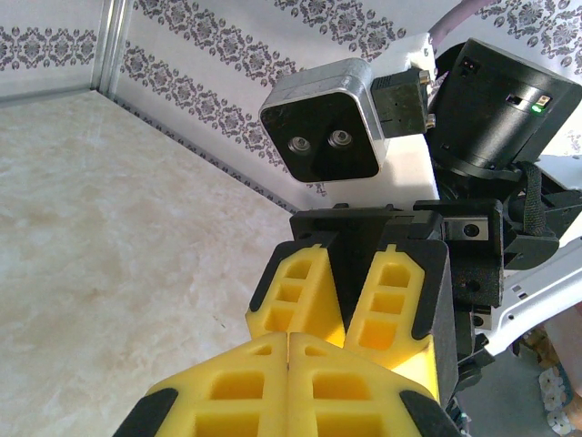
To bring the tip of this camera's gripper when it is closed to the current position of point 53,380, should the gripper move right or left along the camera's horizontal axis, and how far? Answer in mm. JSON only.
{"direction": "left", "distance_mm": 212}

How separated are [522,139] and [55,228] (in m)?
0.488

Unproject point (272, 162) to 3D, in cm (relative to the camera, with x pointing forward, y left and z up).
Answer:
(76.1, 2.7, 12.5)

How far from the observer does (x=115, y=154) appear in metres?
0.610

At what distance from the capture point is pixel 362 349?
0.355ft

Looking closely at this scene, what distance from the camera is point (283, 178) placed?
2.523ft

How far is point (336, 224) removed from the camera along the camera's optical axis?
0.534 feet

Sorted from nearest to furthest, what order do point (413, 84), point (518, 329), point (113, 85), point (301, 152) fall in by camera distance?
1. point (413, 84)
2. point (301, 152)
3. point (518, 329)
4. point (113, 85)

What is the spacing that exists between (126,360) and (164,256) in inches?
6.25

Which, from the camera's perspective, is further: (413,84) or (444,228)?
(444,228)

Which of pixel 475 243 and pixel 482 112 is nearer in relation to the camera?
pixel 475 243

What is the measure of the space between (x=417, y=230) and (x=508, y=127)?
0.092 meters

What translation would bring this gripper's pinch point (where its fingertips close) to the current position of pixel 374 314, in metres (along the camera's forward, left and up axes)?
(0.021, -0.028, 0.004)

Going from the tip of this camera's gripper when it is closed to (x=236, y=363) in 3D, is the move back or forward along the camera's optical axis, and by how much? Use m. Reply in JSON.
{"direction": "back", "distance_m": 0.020}

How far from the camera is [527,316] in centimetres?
38.0

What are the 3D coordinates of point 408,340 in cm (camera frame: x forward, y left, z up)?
(10.5, -3.6, -3.5)

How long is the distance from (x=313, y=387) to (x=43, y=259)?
1.442 feet

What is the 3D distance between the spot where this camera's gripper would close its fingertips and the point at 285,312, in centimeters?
4.0

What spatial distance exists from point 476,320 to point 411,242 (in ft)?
0.205

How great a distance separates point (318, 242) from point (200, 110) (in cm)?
67.9

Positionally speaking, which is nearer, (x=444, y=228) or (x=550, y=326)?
(x=444, y=228)

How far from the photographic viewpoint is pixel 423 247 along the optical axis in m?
0.128

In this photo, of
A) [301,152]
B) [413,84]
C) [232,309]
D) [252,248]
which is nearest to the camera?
[413,84]

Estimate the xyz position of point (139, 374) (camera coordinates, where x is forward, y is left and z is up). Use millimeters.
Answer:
(360, 147, -155)

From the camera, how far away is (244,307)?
1.598 ft

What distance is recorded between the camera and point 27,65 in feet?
2.022

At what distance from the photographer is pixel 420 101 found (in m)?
0.120
